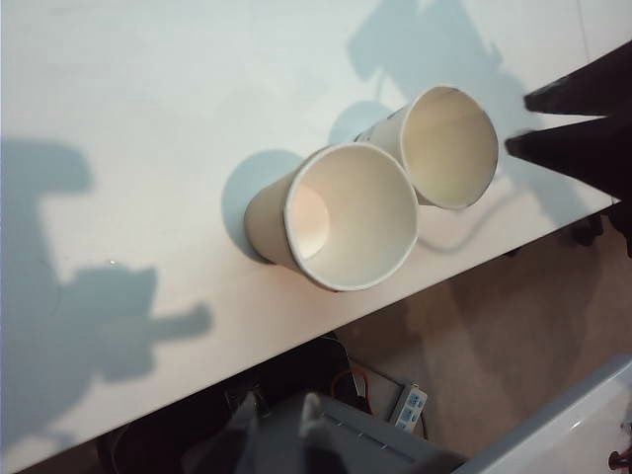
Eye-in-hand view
Operator: Sighting down the gripper, is the white logo cup located at 443,145 within 40 millimetres of that line? (yes/no)
Robot: no
Operator: Depth of the brown kraft cup located at 335,220 from the viewer? No need to be exact. Tell me briefly.
Robot: 303 millimetres, roughly.
Operator: If I'm looking through this camera, how far away is the white logo cup located at 443,145? No need to be exact. Tell me briefly.
Robot: 306 millimetres or so.
Operator: Operator question: is the brown kraft cup located at 335,220 on the right of the gripper? (yes/no)
Robot: yes
